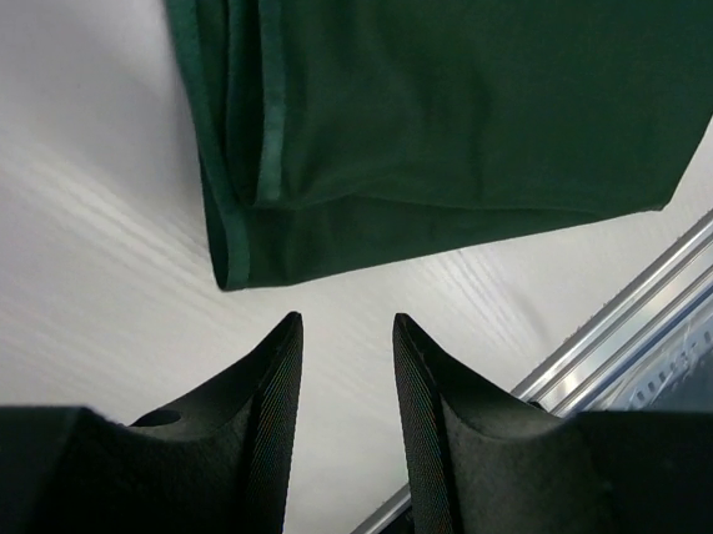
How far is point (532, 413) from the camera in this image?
7.7 cm

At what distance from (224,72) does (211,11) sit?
0.057 feet

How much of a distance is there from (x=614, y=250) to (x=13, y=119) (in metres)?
0.289

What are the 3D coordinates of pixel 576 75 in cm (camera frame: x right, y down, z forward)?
(9.4, -8.2, 20.7)

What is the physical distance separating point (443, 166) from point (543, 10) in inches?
2.75

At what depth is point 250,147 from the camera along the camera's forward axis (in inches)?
6.37

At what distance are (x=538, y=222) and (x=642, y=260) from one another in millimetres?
108

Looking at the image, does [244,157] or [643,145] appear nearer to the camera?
[244,157]

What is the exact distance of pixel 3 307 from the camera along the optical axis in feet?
0.547

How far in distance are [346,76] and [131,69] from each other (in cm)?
6.9

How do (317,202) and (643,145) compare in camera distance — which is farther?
(643,145)

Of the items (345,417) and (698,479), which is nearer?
(698,479)

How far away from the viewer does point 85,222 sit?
0.164 meters

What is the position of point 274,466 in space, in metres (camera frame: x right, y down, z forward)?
(-0.016, 0.038, 0.093)

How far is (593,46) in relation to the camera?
204 mm

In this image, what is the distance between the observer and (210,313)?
19.9 centimetres

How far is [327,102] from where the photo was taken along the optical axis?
6.69 inches

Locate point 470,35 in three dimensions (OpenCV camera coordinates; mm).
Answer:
(42, -86, 181)

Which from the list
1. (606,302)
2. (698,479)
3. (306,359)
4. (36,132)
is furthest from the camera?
(606,302)

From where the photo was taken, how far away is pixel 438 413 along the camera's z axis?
0.255 ft

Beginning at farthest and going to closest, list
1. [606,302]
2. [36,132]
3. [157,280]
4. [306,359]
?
[606,302], [306,359], [157,280], [36,132]

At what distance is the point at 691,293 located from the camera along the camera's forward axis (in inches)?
13.22
